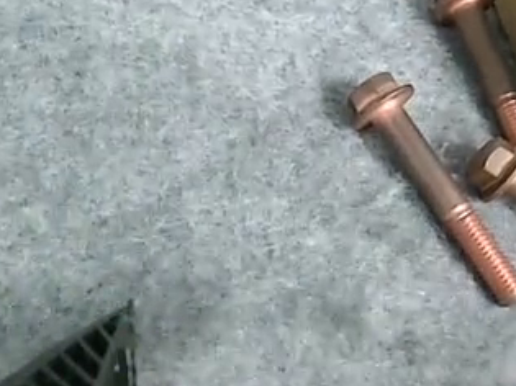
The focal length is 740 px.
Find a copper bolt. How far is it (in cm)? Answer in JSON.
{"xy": [380, 98], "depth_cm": 20.6}
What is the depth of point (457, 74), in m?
0.23
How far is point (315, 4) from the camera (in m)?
0.24
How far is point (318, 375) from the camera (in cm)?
17.7
